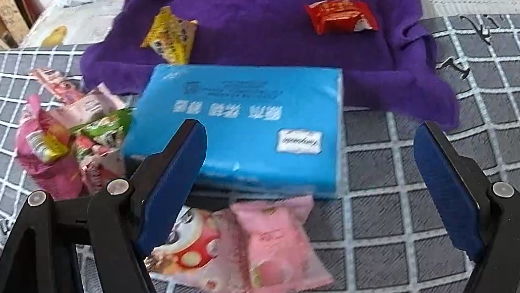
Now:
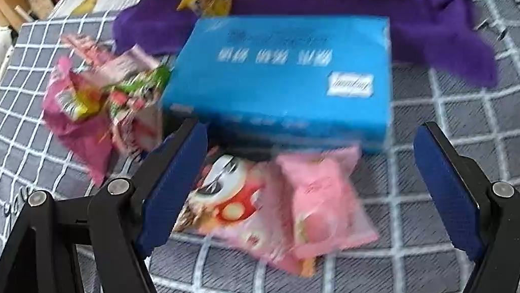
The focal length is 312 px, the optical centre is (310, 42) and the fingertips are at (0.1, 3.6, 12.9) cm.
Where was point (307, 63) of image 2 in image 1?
[258, 117]
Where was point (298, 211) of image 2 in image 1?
[253, 258]
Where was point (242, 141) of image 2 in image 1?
[201, 187]
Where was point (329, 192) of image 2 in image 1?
[282, 241]
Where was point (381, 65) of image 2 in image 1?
[331, 119]
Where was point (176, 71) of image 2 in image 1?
[135, 121]
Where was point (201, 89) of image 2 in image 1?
[158, 140]
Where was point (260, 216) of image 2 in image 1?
[216, 264]
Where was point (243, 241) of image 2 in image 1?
[202, 285]
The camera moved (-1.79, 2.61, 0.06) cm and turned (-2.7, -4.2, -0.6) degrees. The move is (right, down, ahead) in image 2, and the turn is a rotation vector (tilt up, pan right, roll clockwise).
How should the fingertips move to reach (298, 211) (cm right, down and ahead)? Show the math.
Match in image 1: (253, 258)
Lens distortion: too large to triangulate
Depth ≈ 16.3 cm
Right of the camera ≈ -0.7 cm
Down from the camera ≈ 9.9 cm
From the fingertips = (right, down, depth) - fingertips = (-0.7, 9.9, 16.3) - (0.1, 3.6, 12.9) = (-0.8, 6.3, 3.4) cm
Between the fingers? no
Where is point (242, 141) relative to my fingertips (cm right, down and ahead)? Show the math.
Match in image 1: (201, 187)
Lens distortion: too large to triangulate
Depth ≈ 21.6 cm
Right of the camera ≈ -4.9 cm
Down from the camera ≈ 7.3 cm
From the fingertips = (right, down, depth) - fingertips = (-4.9, 7.3, 21.6) - (0.1, 3.6, 12.9) = (-5.0, 3.7, 8.7) cm
Between the fingers? no
